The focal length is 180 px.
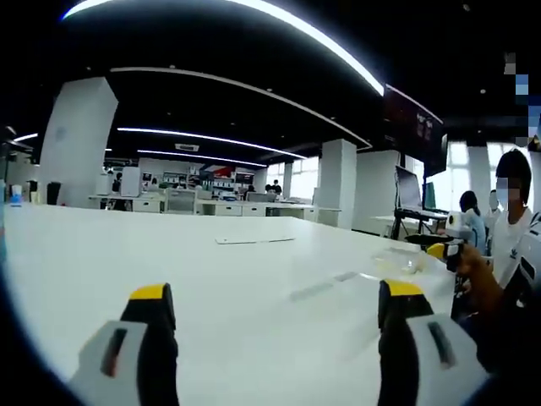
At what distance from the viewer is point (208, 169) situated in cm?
575.8

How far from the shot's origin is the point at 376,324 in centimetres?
16.6

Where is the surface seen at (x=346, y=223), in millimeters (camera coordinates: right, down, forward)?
(1817, 528, 4292)

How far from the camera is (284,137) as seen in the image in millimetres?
4857

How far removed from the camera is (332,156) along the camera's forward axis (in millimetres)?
4415

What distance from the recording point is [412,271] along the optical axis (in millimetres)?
325

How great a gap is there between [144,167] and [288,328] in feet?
21.603

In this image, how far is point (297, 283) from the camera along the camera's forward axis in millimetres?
303

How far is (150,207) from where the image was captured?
1.847m

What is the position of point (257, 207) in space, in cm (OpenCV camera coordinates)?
(-26.5, 6.9, 268.5)

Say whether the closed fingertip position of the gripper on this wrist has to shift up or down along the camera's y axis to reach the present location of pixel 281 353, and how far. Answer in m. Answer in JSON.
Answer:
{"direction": "down", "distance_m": 0.101}

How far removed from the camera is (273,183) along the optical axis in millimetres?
5783

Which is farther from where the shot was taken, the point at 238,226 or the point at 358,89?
the point at 358,89

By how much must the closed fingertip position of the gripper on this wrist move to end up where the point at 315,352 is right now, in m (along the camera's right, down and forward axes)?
(0.045, 0.104, 0.008)

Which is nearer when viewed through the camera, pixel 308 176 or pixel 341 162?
pixel 341 162

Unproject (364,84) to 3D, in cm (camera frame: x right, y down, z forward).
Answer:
(142.7, -188.8, 210.5)

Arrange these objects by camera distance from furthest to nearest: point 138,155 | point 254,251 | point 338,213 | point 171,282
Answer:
1. point 138,155
2. point 338,213
3. point 254,251
4. point 171,282

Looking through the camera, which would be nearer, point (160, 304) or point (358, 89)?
point (160, 304)

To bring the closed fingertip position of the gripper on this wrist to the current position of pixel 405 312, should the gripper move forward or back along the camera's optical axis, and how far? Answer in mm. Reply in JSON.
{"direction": "back", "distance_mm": 67}

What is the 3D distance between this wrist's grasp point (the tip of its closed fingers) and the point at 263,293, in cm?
16.4

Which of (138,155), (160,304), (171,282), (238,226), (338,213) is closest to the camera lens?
(160,304)

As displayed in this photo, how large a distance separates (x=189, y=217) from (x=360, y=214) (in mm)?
4918

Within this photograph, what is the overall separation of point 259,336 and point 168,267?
0.233m

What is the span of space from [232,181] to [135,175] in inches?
160.80

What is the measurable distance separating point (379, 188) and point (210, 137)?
491.7cm

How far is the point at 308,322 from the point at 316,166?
5.719 meters

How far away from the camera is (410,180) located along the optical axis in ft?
2.785
